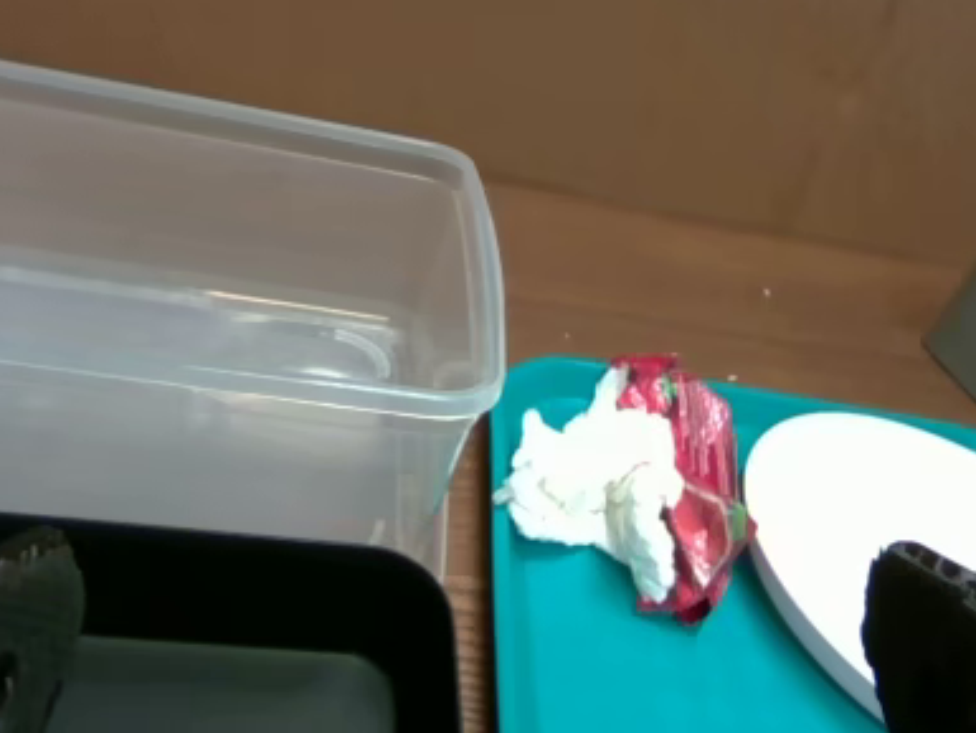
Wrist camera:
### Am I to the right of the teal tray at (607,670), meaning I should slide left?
no

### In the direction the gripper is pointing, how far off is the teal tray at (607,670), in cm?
12.4 centimetres

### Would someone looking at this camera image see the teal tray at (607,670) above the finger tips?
no

